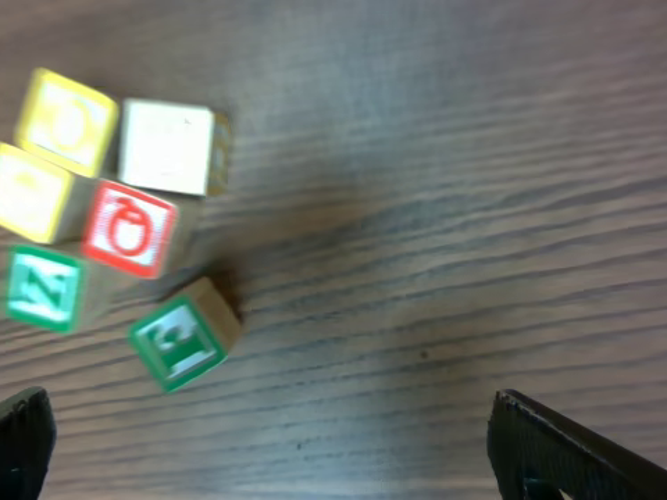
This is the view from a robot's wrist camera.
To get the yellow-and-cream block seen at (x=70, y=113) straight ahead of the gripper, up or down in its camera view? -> Up.
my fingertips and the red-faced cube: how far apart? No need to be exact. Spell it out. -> Ninety-five millimetres.
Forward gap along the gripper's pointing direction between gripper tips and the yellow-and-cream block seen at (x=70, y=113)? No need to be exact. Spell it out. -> Ninety-six millimetres.
